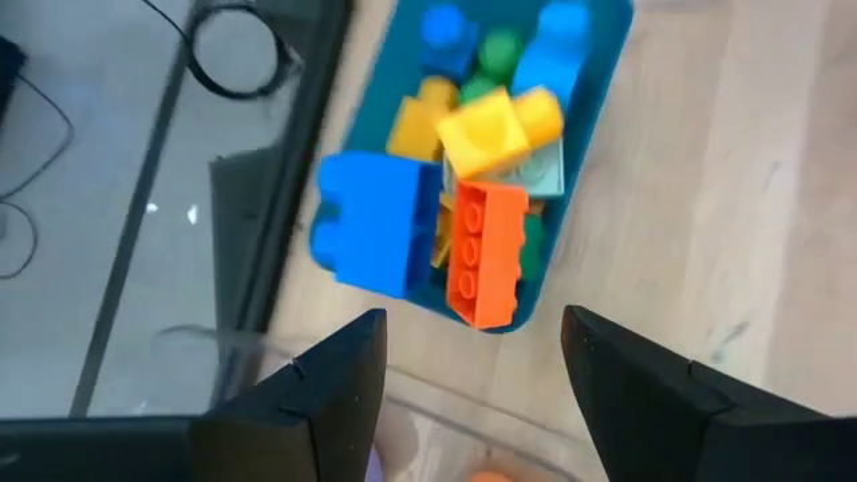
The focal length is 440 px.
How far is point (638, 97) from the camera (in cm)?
26.8
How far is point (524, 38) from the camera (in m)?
0.251
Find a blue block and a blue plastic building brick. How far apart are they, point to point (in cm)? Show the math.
Blue block: at (557, 48), depth ≈ 22.2 cm
Blue plastic building brick: at (370, 241), depth ≈ 20.2 cm
Offset across the image ≈ 13.6 cm
Depth offset = 22.2 - 20.2 = 2.0 cm
Total distance = √(offset across the image² + depth offset²) = √(13.6² + 2.0²) = 13.7 cm
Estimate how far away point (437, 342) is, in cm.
27.7
